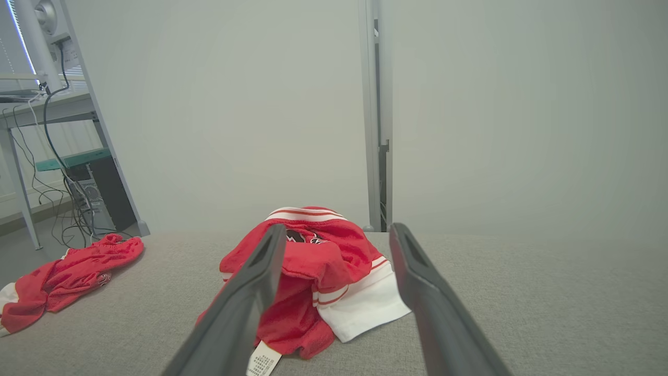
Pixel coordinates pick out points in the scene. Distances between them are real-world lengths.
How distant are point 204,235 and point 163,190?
55.9 cm

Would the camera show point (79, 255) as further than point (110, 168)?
No

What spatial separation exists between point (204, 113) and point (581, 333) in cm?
94.8

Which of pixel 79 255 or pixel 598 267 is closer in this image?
pixel 598 267

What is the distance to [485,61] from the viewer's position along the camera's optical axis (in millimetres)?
573

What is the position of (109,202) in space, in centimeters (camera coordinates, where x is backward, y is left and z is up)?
(-151.3, 134.3, 3.9)

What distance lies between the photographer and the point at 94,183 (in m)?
1.40

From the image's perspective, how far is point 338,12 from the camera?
2.008ft

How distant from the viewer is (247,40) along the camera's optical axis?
0.69 m

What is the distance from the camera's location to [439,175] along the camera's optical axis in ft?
2.28

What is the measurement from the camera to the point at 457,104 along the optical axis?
620 millimetres

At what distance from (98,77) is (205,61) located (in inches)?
17.60

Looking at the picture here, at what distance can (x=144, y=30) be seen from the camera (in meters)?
0.74

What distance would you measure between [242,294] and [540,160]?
772 millimetres

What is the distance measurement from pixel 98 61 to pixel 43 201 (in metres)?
1.52

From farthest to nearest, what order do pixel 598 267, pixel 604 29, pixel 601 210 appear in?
1. pixel 601 210
2. pixel 604 29
3. pixel 598 267

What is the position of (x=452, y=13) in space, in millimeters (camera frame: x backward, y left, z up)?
(-556, -265, 434)

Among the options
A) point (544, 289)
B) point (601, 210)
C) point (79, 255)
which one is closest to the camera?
point (544, 289)

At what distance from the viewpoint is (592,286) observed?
0.29 meters

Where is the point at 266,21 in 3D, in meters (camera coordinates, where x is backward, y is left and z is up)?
(-0.657, 0.174, 0.487)

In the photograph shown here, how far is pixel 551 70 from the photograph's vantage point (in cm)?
54.3

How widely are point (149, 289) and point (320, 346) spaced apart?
28.0 cm

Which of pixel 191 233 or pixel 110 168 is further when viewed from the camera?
pixel 110 168
